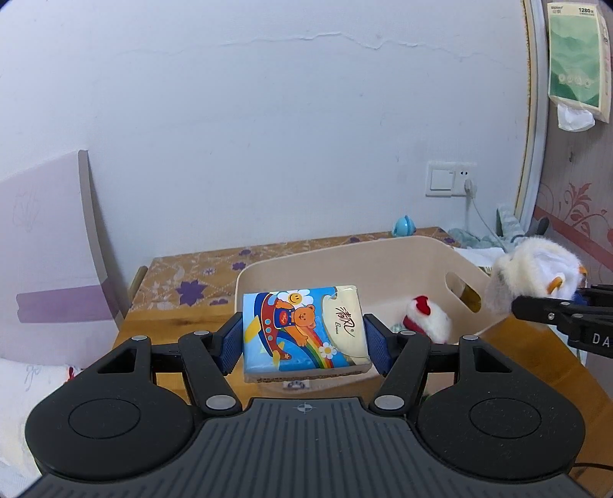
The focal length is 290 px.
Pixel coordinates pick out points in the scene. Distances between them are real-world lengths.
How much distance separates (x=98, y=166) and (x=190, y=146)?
226mm

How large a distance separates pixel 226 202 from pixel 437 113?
21.20 inches

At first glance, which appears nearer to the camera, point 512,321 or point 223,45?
point 512,321

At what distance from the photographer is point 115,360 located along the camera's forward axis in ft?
0.241

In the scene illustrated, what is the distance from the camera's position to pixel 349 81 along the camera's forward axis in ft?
1.700

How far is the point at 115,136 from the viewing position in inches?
18.58

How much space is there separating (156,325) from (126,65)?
51.7 centimetres

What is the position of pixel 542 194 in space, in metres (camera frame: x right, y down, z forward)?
(0.747, -0.174, 0.654)

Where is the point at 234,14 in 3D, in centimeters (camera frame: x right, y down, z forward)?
(-13.9, -46.5, 40.8)

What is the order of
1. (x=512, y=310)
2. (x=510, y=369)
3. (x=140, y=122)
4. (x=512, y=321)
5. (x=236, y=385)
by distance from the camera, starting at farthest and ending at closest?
1. (x=140, y=122)
2. (x=512, y=321)
3. (x=236, y=385)
4. (x=512, y=310)
5. (x=510, y=369)

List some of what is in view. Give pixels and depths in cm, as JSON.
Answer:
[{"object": "wooden desk", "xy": [172, 326], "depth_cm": 42.4}, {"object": "cartoon-printed tissue pack", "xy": [305, 331], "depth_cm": 13.4}]

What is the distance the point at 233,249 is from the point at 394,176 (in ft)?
1.353

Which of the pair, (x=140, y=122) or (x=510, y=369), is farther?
(x=140, y=122)

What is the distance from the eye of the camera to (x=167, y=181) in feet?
1.795

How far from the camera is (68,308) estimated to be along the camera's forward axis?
1.653 ft

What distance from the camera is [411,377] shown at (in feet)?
0.231

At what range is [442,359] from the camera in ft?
0.287

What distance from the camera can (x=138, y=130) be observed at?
0.480 m
